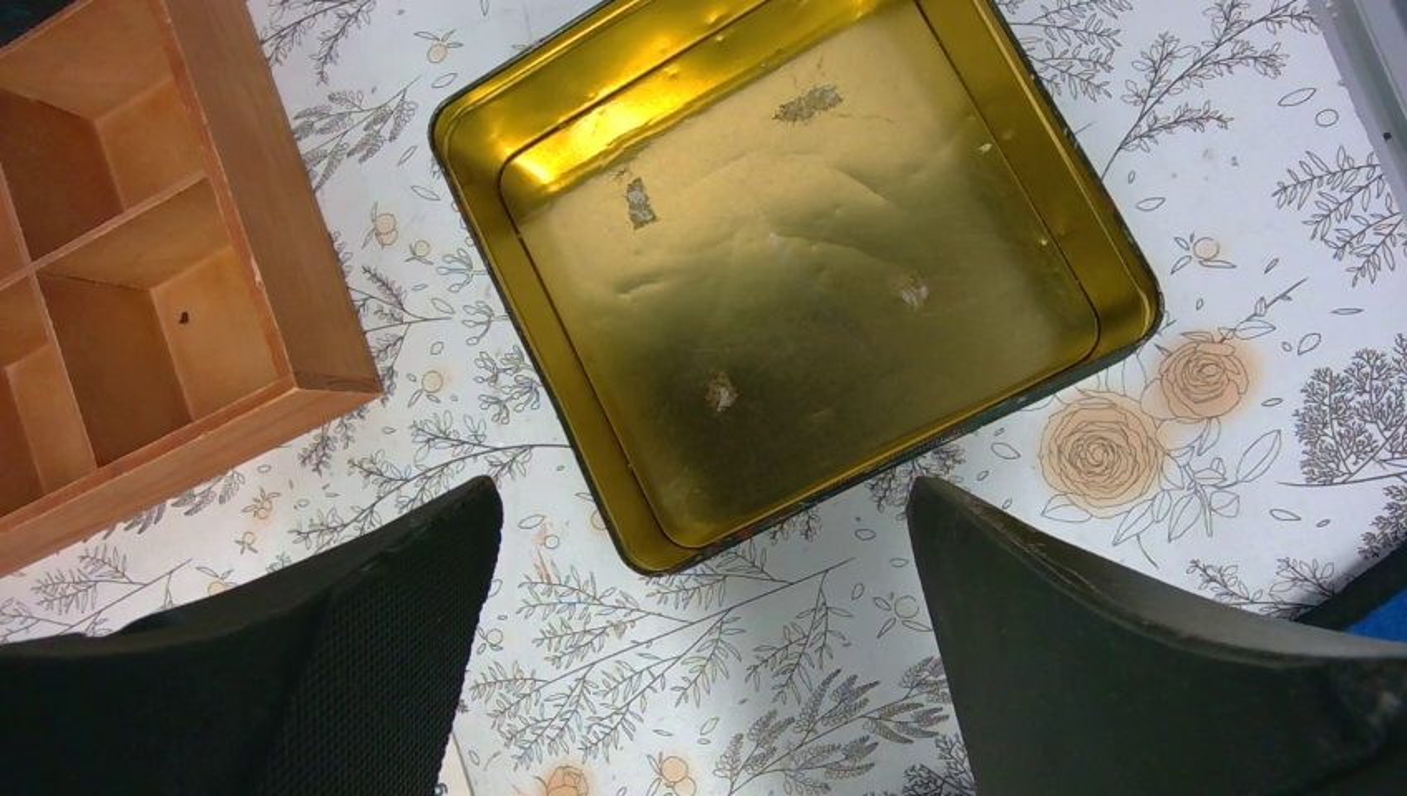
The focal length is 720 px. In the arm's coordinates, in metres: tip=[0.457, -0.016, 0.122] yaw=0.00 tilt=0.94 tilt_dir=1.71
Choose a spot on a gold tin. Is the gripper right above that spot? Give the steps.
Gold tin: pixel (818, 264)
Where the gripper would land: (766, 473)
Error right in the image ~ 0.019 m
Error up in the image ~ 0.075 m
Image right, in the arm's axes = (cos(yaw), sin(yaw)) = (cos(0.00), sin(0.00)) = (1.000, 0.000)
Image up, in the arm's axes = (-sin(yaw), cos(yaw)) = (0.000, 1.000)
Move = error right * image right + error up * image up = 0.019 * (1.000, 0.000) + 0.075 * (0.000, 1.000) = (0.019, 0.075) m
Goal = tip + move = (0.457, -0.016) + (0.019, 0.075) = (0.476, 0.059) m
Length of the move = sqrt(0.019**2 + 0.075**2) = 0.077 m
Lined up (within 0.02 m)? 0.077 >= 0.02, so no
